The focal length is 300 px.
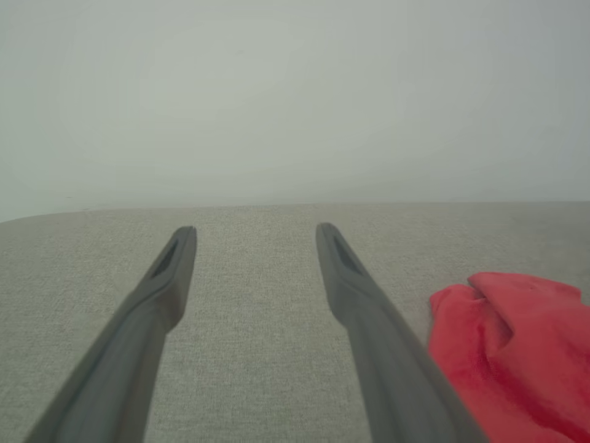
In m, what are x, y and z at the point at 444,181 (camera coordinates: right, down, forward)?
(0.293, -0.079, 0.613)

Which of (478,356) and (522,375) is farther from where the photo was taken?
(478,356)

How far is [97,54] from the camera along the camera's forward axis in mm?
422

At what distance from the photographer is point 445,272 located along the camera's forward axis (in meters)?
0.293

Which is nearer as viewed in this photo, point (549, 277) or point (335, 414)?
point (335, 414)

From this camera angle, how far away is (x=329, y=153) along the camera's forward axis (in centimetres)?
55.2

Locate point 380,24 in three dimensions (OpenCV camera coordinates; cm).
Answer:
(12.8, -29.9, 45.0)

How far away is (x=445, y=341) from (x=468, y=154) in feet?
1.584

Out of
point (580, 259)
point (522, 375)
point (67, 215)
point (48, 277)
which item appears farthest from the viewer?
point (67, 215)

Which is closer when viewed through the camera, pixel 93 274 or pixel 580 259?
pixel 93 274

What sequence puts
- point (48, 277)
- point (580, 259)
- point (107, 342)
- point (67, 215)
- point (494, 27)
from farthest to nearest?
point (494, 27)
point (67, 215)
point (580, 259)
point (48, 277)
point (107, 342)

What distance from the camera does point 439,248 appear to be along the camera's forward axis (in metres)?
0.327

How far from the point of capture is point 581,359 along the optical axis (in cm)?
16.4

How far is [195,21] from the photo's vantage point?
1.370ft

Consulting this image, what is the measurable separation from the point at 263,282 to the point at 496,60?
533mm

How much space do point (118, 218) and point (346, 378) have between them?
329 mm

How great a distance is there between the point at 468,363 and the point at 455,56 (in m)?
0.482

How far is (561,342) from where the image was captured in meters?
0.171

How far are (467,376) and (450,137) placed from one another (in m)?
0.478

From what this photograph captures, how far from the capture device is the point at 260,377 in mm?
197

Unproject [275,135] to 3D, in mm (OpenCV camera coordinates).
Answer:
(-37, -151, 523)

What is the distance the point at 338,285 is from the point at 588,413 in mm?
171

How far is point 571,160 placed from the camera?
0.618 m
